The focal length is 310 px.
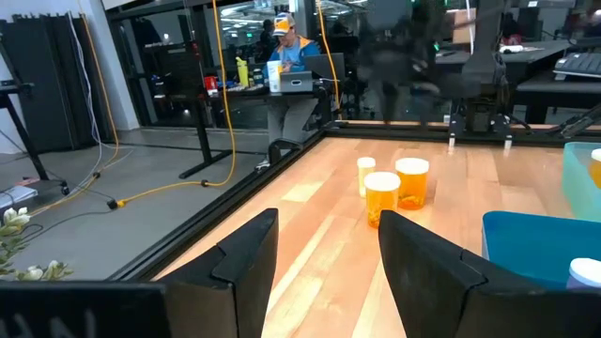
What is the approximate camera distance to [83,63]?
3.773 m

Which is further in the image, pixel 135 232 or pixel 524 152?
pixel 135 232

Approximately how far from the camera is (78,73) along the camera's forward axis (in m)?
3.822

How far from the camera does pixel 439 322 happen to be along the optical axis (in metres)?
0.067

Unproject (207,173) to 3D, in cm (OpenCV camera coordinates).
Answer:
(-95.5, 1.2, 301.5)

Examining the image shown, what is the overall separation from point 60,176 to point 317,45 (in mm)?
3069

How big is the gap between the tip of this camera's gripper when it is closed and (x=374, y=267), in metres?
0.252

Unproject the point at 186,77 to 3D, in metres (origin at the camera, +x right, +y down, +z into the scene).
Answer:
(-0.949, -0.767, 2.456)

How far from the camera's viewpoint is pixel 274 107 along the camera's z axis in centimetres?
265.2

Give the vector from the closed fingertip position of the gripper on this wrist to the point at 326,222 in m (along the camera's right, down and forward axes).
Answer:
(0.022, 0.052, 0.322)

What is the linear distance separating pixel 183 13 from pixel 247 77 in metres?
1.807

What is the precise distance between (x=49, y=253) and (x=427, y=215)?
243.3cm

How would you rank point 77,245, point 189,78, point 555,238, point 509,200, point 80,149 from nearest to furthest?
point 555,238
point 509,200
point 77,245
point 189,78
point 80,149

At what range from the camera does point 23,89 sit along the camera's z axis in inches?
108.69

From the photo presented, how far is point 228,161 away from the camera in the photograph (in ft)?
10.706

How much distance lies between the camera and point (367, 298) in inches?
11.67

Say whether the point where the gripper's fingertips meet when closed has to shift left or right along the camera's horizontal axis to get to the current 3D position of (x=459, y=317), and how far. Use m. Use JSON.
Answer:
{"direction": "right", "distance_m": 0.021}

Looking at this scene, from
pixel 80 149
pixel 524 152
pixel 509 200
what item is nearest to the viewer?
pixel 509 200

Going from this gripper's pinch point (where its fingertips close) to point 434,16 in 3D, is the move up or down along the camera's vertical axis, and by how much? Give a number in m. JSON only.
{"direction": "up", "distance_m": 0.228}

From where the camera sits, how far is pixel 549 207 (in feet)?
1.359

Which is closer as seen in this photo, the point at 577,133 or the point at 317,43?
the point at 577,133

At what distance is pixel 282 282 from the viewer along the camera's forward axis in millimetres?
327

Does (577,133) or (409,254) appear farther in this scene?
(577,133)

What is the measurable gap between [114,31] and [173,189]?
8.754ft

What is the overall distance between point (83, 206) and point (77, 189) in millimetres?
508

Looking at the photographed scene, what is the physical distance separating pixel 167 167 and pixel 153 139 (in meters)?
1.289

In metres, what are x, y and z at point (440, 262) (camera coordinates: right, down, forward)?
(0.031, 0.020, 0.067)
